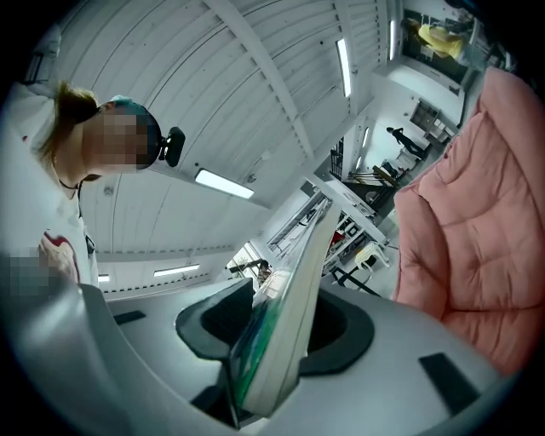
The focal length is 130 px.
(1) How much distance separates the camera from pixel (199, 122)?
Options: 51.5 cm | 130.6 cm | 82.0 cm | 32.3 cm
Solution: 130.6 cm
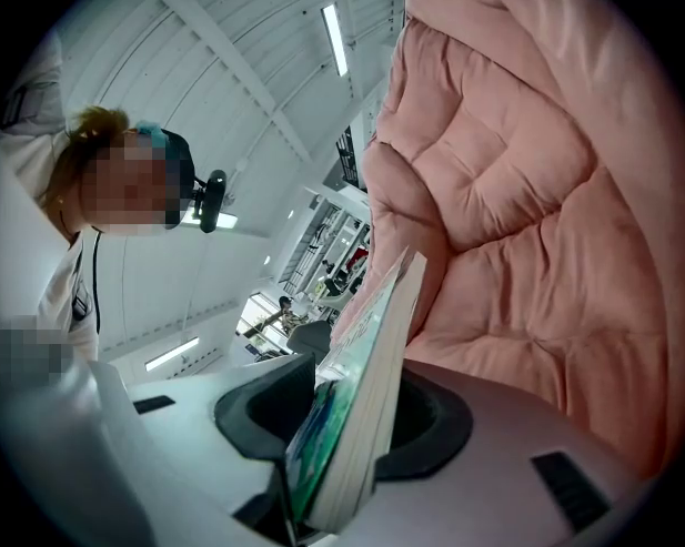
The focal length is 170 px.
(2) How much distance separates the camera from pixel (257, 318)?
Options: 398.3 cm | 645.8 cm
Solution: 398.3 cm
